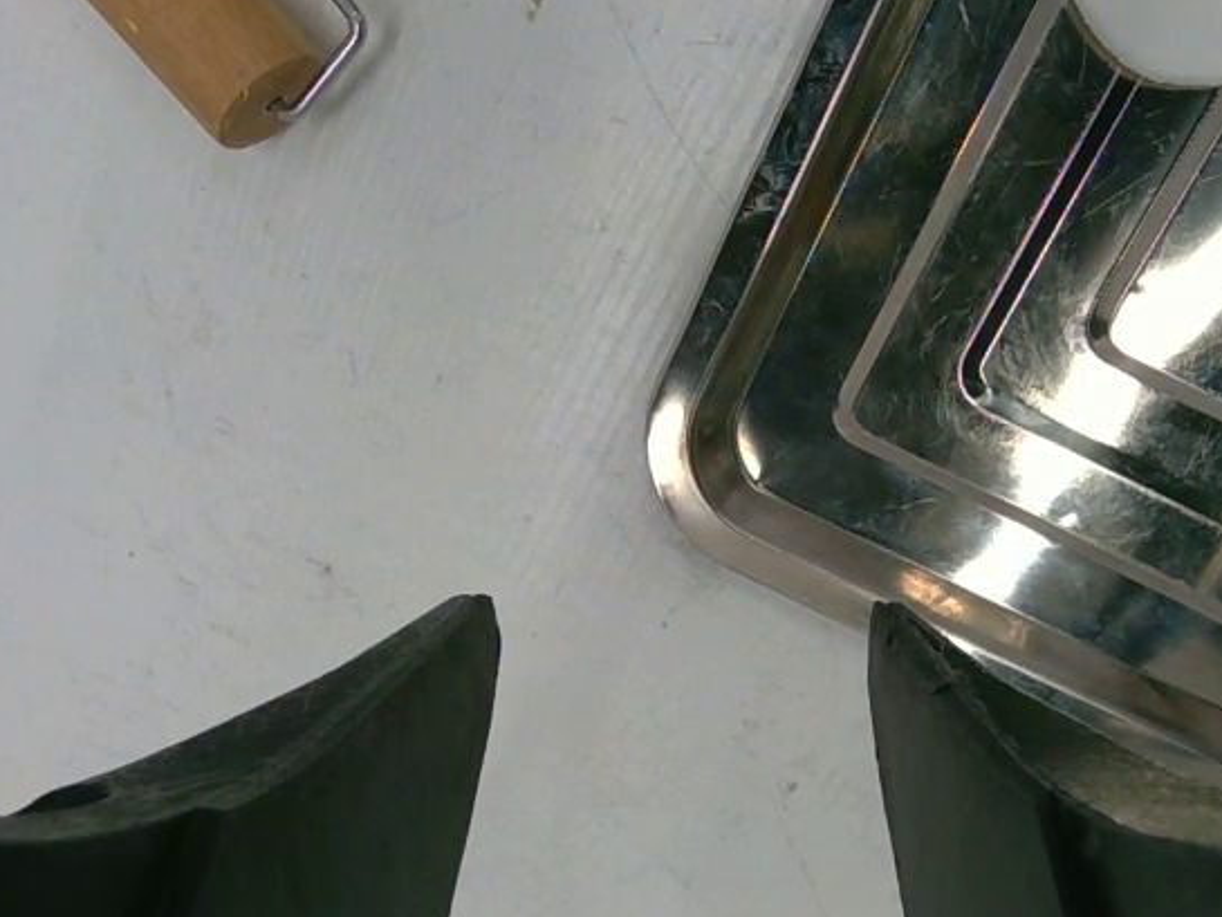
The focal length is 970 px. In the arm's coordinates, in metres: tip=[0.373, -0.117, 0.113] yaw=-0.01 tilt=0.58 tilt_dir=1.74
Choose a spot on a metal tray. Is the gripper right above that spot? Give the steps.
Metal tray: pixel (1169, 373)
Where the gripper would land: (746, 449)
Error right in the picture ≈ 0.101 m
Error up in the picture ≈ 0.023 m
Picture right, in the arm's axes = (cos(yaw), sin(yaw)) = (cos(-0.01), sin(-0.01)) = (1.000, -0.010)
Picture up, in the arm's axes = (-sin(yaw), cos(yaw)) = (0.010, 1.000)
Move = error right · picture right + error up · picture up = 0.101 · (1.000, -0.010) + 0.023 · (0.010, 1.000) = (0.101, 0.022) m
Target = tip + move = (0.373, -0.117) + (0.101, 0.022) = (0.474, -0.095) m
Distance to move = √(0.101² + 0.022²) = 0.103 m
Lined up (within 0.02 m)? 0.103 ≥ 0.02, so no
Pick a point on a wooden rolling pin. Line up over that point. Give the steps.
Wooden rolling pin: pixel (191, 12)
Where the gripper would land: (746, 449)
Error right in the picture ≈ -0.116 m
Error up in the picture ≈ 0.100 m
Picture right, in the arm's axes = (cos(yaw), sin(yaw)) = (cos(-0.01), sin(-0.01)) = (1.000, -0.010)
Picture up, in the arm's axes = (-sin(yaw), cos(yaw)) = (0.010, 1.000)
Move = error right · picture right + error up · picture up = -0.116 · (1.000, -0.010) + 0.100 · (0.010, 1.000) = (-0.115, 0.101) m
Target = tip + move = (0.373, -0.117) + (-0.115, 0.101) = (0.258, -0.016) m
Distance to move = √((-0.115)² + 0.101²) = 0.153 m
Lined up to begin with (within 0.02 m)? 0.153 ≥ 0.02, so no
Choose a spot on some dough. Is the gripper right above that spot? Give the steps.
Dough: pixel (1202, 23)
Where the gripper would land: (746, 449)
Error right in the picture ≈ 0.096 m
Error up in the picture ≈ 0.097 m
Picture right, in the arm's axes = (cos(yaw), sin(yaw)) = (cos(-0.01), sin(-0.01)) = (1.000, -0.010)
Picture up, in the arm's axes = (-sin(yaw), cos(yaw)) = (0.010, 1.000)
Move = error right · picture right + error up · picture up = 0.096 · (1.000, -0.010) + 0.097 · (0.010, 1.000) = (0.097, 0.096) m
Target = tip + move = (0.373, -0.117) + (0.097, 0.096) = (0.470, -0.021) m
Distance to move = √(0.097² + 0.096²) = 0.136 m
Lined up (within 0.02 m)? 0.136 ≥ 0.02, so no
